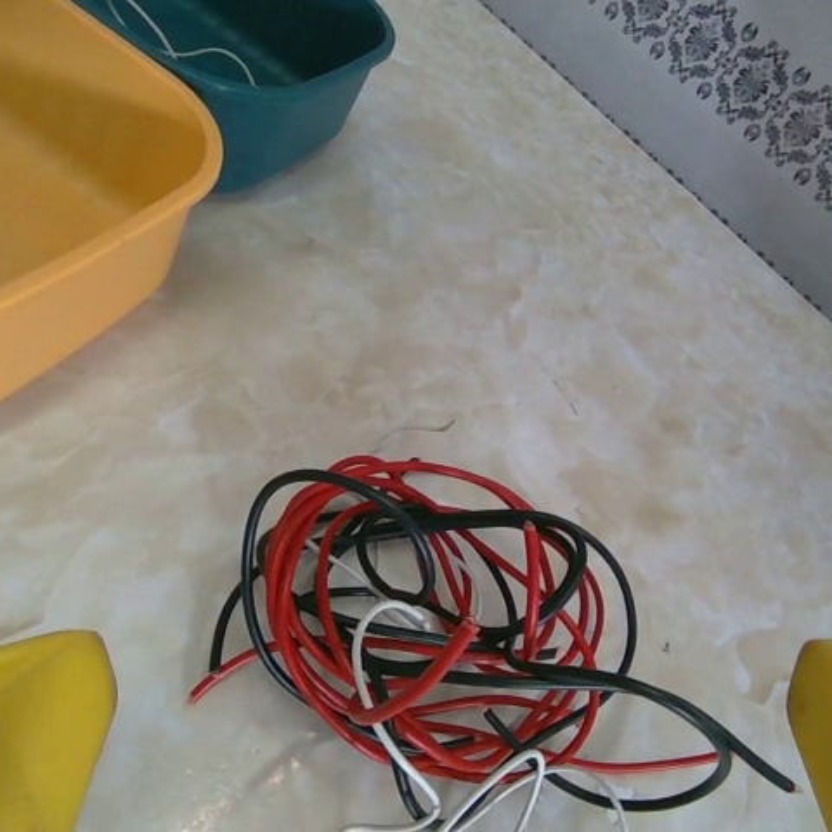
Input: Determine the lateral and vertical displacement of the end effector required to align it with the orange tray at (63, 156) in the gripper frame.
Output: Left: 162 millimeters, up: 48 millimeters.
Input: How big is the gap between the gripper tips and the dark teal tray at (309, 52)?
Output: ~393 millimeters.
Input: Report the depth value at the orange tray at (63, 156).
Output: ~281 millimeters.
